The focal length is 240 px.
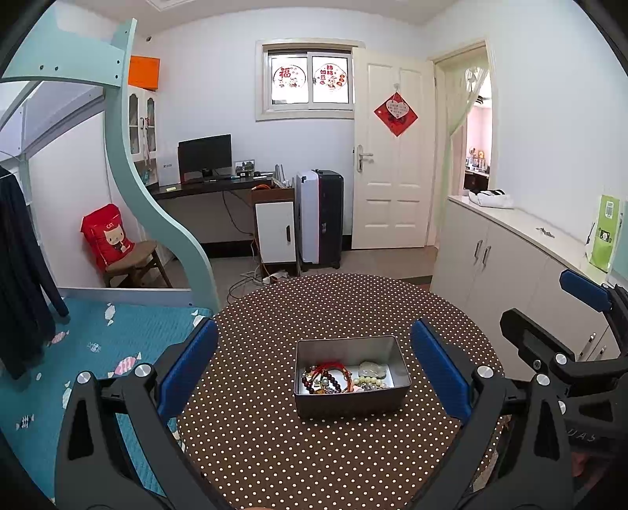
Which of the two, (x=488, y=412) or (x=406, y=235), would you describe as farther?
(x=406, y=235)

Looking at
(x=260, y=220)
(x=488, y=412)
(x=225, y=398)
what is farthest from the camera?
(x=260, y=220)

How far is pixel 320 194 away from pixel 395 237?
3.329 ft

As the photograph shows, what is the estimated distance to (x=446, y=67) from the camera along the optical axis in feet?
5.104

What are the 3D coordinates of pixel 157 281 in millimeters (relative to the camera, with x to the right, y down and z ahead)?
(-1318, 243, 1712)

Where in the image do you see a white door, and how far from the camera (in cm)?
(392, 157), 199.5 cm

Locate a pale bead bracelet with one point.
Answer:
(368, 382)

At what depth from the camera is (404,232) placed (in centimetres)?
231.8

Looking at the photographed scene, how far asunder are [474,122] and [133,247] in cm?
538.0

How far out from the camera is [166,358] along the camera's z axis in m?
0.070

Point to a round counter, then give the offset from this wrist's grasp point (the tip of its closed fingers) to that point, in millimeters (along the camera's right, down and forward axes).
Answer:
[274,451], offset (-48, 207, 87)

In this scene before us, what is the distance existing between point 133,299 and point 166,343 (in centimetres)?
34.1

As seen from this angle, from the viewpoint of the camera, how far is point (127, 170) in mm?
606

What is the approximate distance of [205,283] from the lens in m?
0.825

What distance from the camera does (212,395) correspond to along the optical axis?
28.7 centimetres

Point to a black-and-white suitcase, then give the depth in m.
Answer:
(319, 217), 1.807 m

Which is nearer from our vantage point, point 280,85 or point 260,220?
point 260,220

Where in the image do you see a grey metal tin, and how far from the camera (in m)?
(350, 400), 0.241 m

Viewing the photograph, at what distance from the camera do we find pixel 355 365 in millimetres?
343

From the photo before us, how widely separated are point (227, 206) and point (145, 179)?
0.850 meters

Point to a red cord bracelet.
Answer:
[330,366]

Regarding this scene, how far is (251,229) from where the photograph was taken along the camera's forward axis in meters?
2.267

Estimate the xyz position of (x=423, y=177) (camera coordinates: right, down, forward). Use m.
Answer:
(1.054, -0.735, 2.086)
